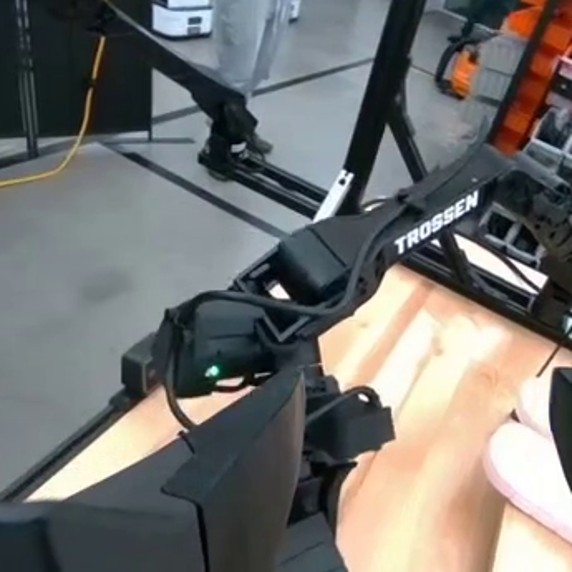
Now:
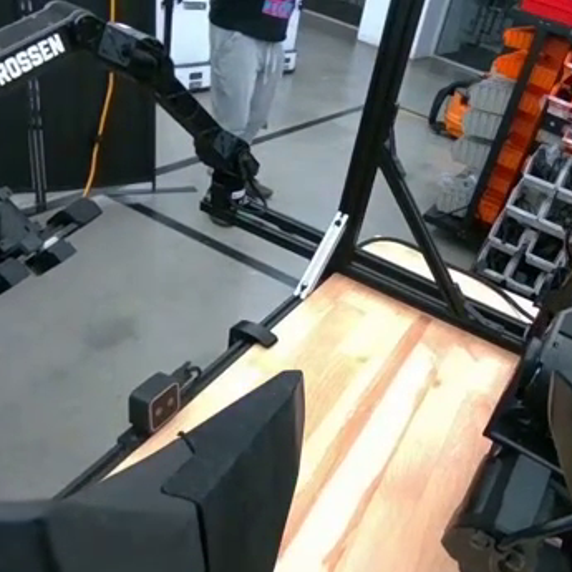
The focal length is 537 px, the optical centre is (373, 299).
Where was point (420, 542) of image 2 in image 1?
[418, 515]
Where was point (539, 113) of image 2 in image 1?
[551, 75]
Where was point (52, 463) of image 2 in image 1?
[45, 415]
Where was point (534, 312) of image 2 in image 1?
[540, 282]
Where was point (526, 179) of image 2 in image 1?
[533, 144]
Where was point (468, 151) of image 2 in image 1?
[474, 112]
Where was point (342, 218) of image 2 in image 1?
[346, 177]
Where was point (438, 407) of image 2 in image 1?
[439, 376]
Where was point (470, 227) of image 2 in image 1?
hidden
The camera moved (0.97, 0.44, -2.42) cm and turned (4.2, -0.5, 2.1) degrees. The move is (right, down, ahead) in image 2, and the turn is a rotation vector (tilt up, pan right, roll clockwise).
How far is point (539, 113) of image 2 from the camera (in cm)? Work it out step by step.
In image 1: (551, 75)
Lens distortion: small
With the camera's turn undone = (551, 75) rotated by (-4.2, 0.5, -2.1) degrees = (544, 113)
Shift in x = 544 - 539 = 5 px, too small to triangulate
Depth ≈ 234.3 cm
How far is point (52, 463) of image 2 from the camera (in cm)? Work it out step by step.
In image 1: (45, 415)
Lens distortion: small
With the camera's turn undone = (45, 415) rotated by (-4.2, 0.5, -2.1) degrees = (50, 468)
Shift in y = 468 - 463 = 5 px, too small to triangulate
Depth ≈ 137.3 cm
